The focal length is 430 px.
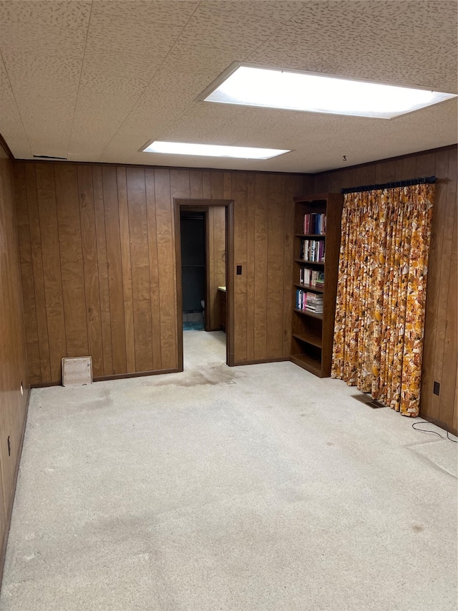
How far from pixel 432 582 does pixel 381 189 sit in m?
3.16

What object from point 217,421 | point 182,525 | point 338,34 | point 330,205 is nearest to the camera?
point 338,34

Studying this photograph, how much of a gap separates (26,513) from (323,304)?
3467 mm

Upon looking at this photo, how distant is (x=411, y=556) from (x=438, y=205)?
2.61 metres

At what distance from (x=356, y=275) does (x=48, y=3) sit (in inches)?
147

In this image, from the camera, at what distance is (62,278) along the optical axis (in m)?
4.50

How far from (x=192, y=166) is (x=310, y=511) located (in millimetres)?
3571

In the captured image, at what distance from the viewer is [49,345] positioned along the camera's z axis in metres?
4.55

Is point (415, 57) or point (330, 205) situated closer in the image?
point (415, 57)

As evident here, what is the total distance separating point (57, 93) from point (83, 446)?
249cm

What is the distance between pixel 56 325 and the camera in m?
4.55

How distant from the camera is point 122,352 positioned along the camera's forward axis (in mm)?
4824

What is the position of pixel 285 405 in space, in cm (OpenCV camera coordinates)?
(54, 96, 414)

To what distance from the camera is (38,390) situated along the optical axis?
176 inches

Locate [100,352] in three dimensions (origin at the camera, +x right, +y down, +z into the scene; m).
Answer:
(-1.42, 0.52, 4.74)

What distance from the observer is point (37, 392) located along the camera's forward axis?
4.44 metres

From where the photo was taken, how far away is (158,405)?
415 cm

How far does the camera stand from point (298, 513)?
254 cm

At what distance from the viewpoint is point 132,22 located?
4.36ft

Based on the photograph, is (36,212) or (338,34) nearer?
(338,34)

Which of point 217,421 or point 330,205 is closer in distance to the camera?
point 217,421

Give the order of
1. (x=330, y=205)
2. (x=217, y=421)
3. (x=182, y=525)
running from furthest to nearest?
(x=330, y=205) > (x=217, y=421) > (x=182, y=525)

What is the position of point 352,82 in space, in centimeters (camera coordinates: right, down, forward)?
(58, -105, 201)
